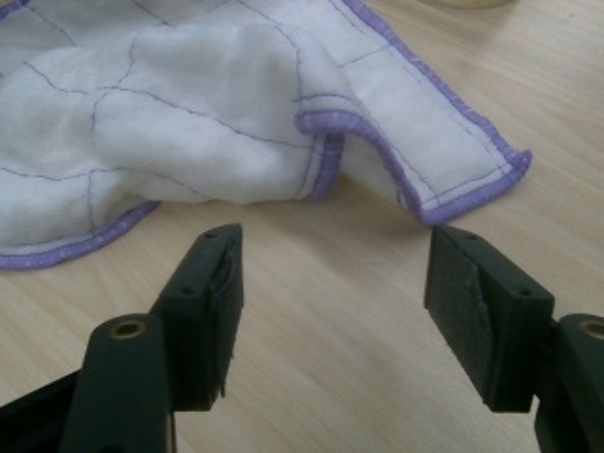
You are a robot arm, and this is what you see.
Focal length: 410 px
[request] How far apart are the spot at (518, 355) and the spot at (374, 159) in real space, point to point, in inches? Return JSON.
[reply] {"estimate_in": 4.1}
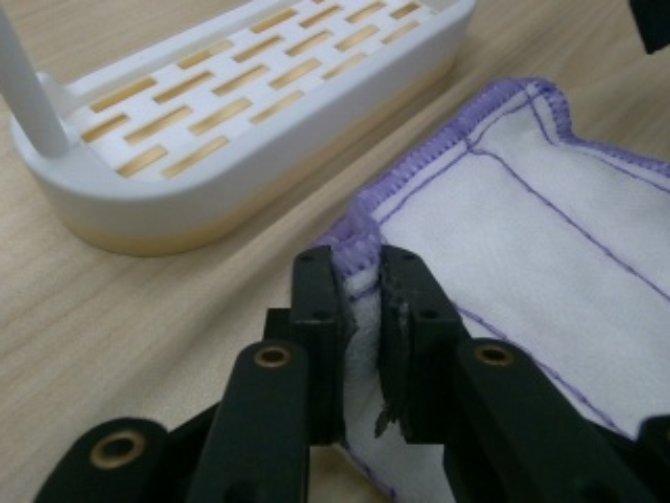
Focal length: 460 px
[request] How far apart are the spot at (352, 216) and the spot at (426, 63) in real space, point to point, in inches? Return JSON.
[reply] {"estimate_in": 2.9}
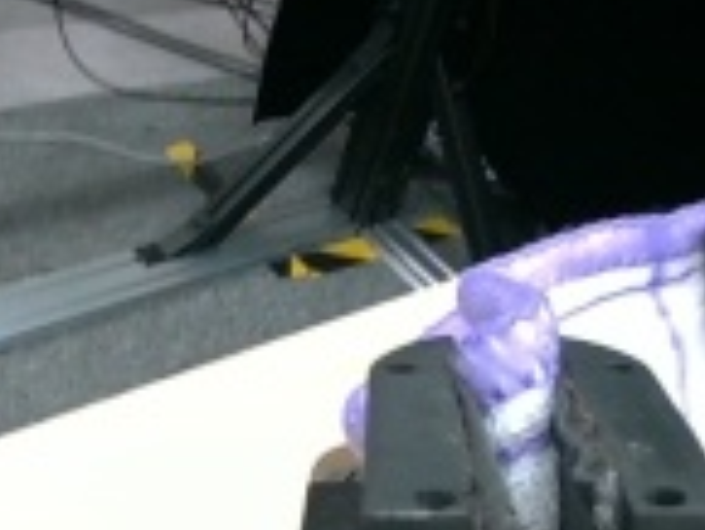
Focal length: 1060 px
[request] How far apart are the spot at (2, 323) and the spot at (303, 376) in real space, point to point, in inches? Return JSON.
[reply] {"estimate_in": 35.1}
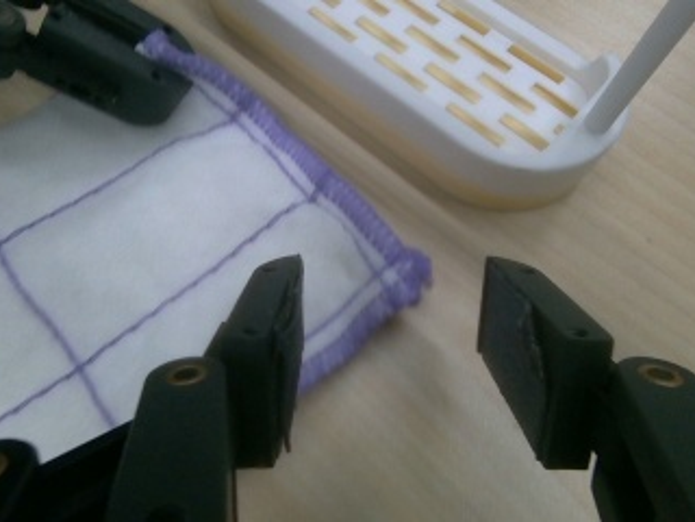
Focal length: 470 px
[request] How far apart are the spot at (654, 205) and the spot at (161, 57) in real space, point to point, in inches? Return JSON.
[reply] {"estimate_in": 6.7}
